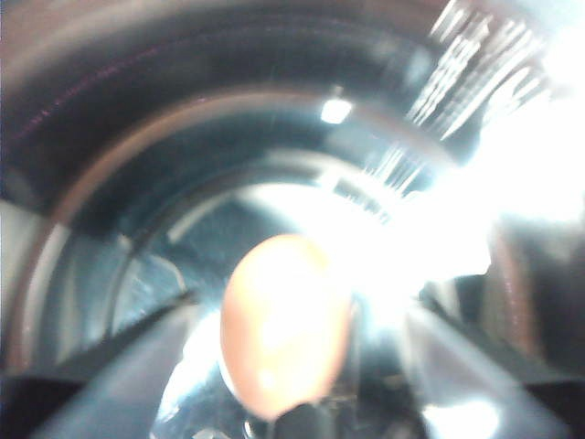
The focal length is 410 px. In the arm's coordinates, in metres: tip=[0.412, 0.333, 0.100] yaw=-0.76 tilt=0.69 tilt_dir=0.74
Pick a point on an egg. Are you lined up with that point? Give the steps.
Egg: pixel (285, 334)
Where the gripper would land if lowered vertically: (294, 305)
Gap right in the picture ≈ -0.002 m
Gap up in the picture ≈ -0.011 m
Picture right, in the arm's axes = (cos(yaw), sin(yaw)) = (cos(-0.76), sin(-0.76)) = (0.725, -0.689)
Picture up, in the arm's axes = (-sin(yaw), cos(yaw)) = (0.689, 0.725)
Move = gap right * picture right + gap up * picture up = -0.002 * (0.725, -0.689) + (-0.011) * (0.689, 0.725) = (-0.009, -0.007) m
Goal = tip + move = (0.412, 0.333) + (-0.009, -0.007) = (0.403, 0.326) m
Length of the move = sqrt((-0.009)^2 + (-0.007)^2) = 0.011 m
Lined up (within 0.02 m)? 0.011 < 0.02, so yes
